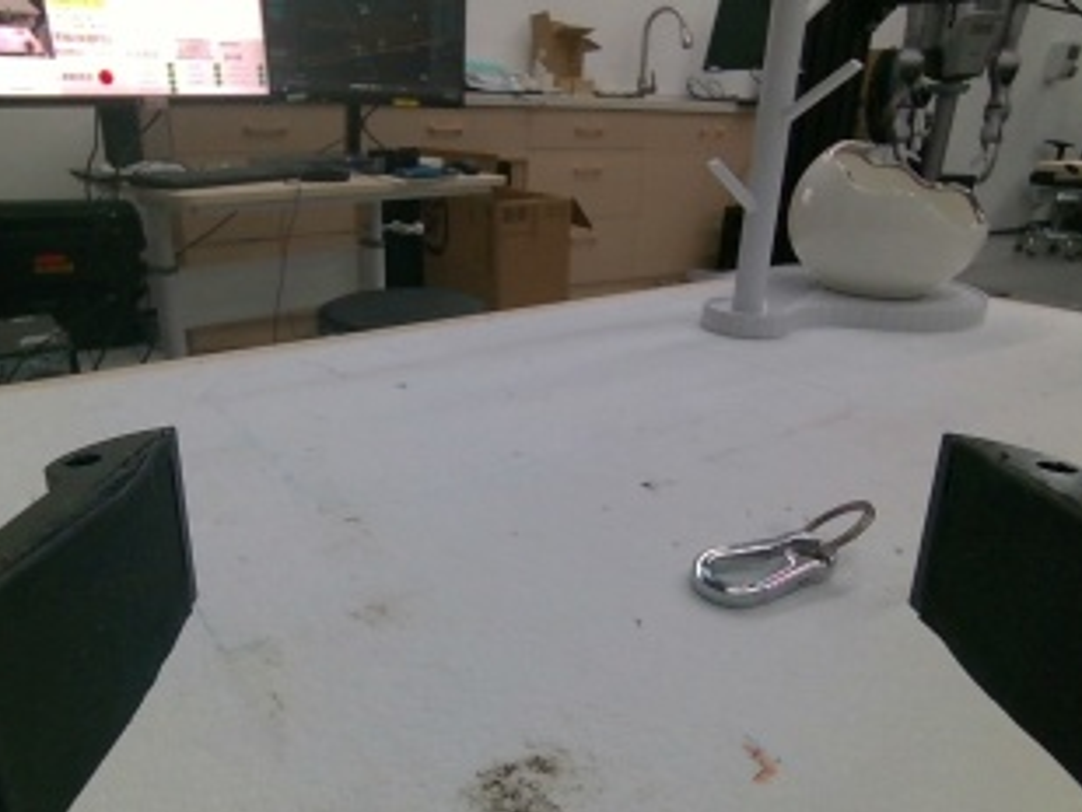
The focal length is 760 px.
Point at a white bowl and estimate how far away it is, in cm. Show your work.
Position in the image: (887, 225)
Edges: (798, 192), (963, 268)
Span in the image = √((963 − 798)² + (268 − 192)²) = 182 px
Physical span ≈ 12.6 cm
Depth = focal length × physical span / span in the image = 760 × 12.6 / 182 = 52.6 cm
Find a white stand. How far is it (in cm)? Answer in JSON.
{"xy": [779, 302], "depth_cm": 54.2}
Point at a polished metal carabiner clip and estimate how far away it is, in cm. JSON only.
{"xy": [747, 572], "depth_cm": 23.7}
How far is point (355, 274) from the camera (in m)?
2.01
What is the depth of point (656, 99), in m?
3.06
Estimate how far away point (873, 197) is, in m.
0.51
